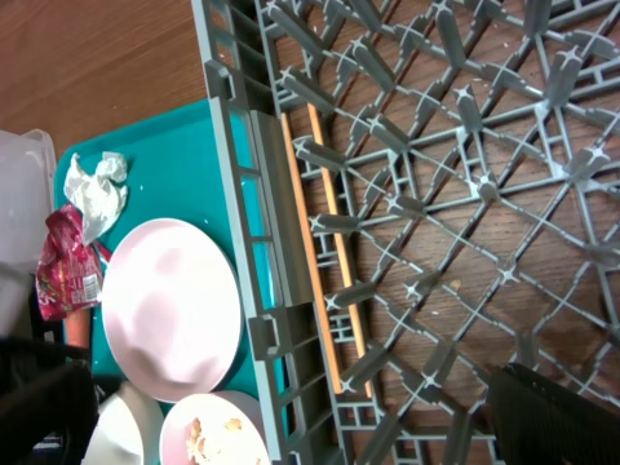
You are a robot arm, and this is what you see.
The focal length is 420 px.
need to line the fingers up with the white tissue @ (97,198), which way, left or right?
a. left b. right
a

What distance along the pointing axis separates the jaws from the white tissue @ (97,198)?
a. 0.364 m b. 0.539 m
a

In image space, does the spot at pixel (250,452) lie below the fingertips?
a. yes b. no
a

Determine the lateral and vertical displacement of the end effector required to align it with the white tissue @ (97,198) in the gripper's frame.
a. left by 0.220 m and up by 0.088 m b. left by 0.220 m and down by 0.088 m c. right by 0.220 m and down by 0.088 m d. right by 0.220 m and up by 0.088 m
b

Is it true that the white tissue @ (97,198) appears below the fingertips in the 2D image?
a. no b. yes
a

